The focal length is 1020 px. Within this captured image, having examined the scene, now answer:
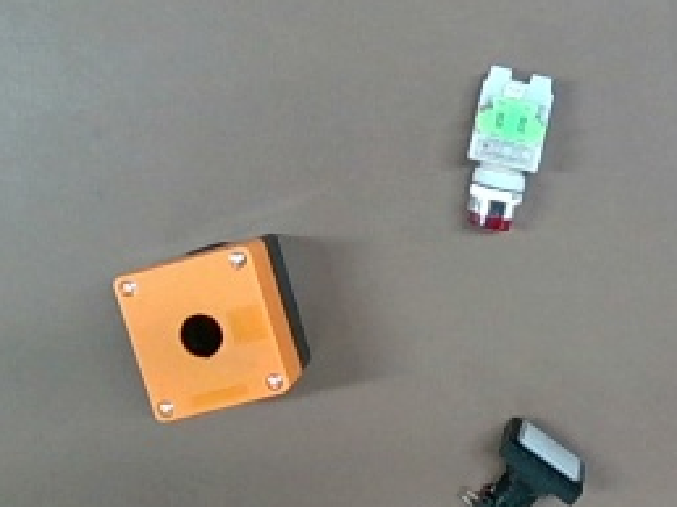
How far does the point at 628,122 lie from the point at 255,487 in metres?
0.294

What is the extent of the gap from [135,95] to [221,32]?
0.059m

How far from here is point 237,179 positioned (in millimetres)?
572

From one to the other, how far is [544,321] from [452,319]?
2.01 inches

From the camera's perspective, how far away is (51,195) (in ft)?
1.934

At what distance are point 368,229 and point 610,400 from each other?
0.165 meters

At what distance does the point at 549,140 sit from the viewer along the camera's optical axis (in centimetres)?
54.1

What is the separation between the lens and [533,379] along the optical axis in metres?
0.560

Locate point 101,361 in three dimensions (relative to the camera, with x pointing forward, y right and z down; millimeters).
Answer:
(598, -132, 62)

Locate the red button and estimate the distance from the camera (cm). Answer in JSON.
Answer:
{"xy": [505, 151], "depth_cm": 51.9}

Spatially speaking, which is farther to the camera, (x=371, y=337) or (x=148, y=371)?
(x=371, y=337)

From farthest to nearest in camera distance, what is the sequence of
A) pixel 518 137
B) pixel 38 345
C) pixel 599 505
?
1. pixel 38 345
2. pixel 599 505
3. pixel 518 137

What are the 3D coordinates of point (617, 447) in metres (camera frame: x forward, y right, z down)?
(0.557, 0.158, 0.110)

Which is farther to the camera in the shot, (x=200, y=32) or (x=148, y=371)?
(x=200, y=32)

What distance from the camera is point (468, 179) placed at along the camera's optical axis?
551 mm

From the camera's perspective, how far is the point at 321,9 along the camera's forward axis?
0.552 meters

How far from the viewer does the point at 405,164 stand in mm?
556

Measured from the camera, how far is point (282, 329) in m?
0.526
